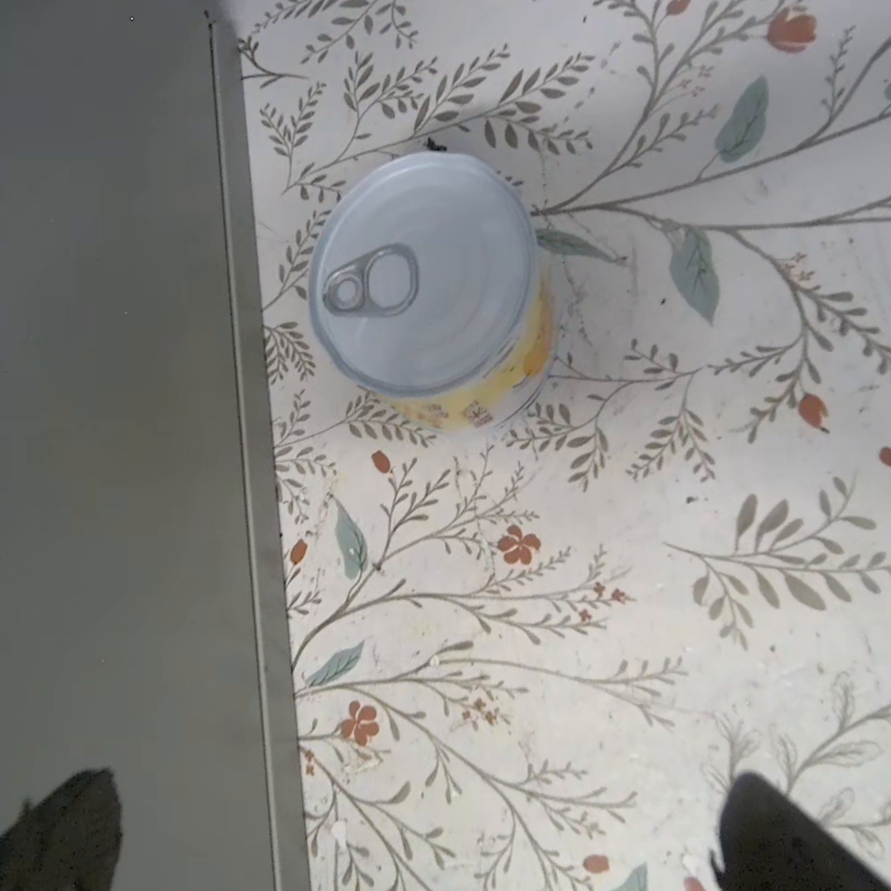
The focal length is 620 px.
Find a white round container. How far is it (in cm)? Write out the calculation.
Position in the image: (429, 277)
Edge pixels: (309, 314), (546, 273)
Span in pixels = √((546 − 309)² + (314 − 273)²) = 241 px
Actual span ≈ 7.7 cm
Depth = focal length × actual span ÷ span in pixels = 620 × 7.7 ÷ 241 = 19.8 cm
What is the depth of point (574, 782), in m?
0.215
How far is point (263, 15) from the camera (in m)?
0.305
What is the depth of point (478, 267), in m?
0.187
